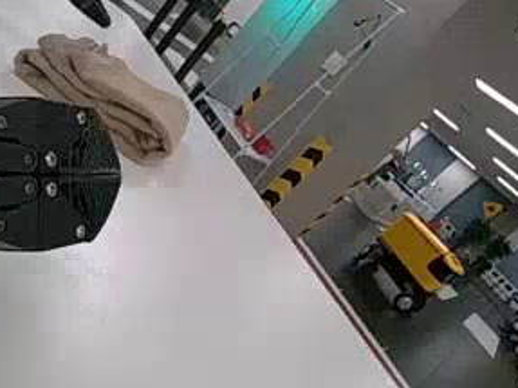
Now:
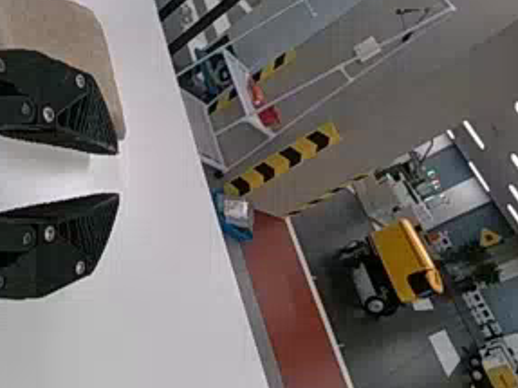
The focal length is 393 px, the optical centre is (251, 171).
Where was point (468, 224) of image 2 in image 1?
[466, 205]
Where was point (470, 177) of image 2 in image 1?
[453, 160]
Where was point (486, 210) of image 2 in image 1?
[478, 187]
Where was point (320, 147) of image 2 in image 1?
[316, 161]
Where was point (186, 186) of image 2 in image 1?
[250, 202]
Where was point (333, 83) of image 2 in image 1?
[312, 101]
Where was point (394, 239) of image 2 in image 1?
[404, 233]
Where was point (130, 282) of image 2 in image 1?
[249, 275]
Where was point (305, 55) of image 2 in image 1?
[279, 82]
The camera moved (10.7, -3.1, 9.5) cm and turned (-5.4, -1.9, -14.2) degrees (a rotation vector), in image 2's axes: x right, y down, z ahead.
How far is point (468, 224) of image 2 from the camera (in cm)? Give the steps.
Match in image 1: (466, 205)
Lens distortion: small
Corrected for the turn = (466, 205) rotated by (5.4, 1.9, 14.2) degrees = (470, 222)
Shift in x = 470 - 468 = 2 px, too small to triangulate
Depth: about 1219.0 cm
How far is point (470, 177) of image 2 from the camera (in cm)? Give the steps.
Match in image 1: (453, 160)
Lens distortion: small
Corrected for the turn = (453, 160) rotated by (5.4, 1.9, 14.2) degrees = (471, 175)
Shift in y = 175 - 177 = -2 px, too small to triangulate
Depth: about 1200.6 cm
